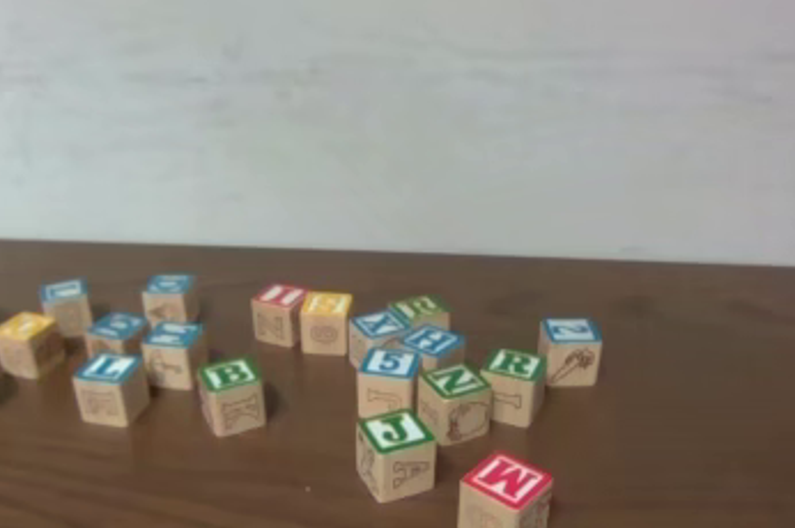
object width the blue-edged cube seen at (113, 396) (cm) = 3.9
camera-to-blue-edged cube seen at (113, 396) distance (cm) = 41.2
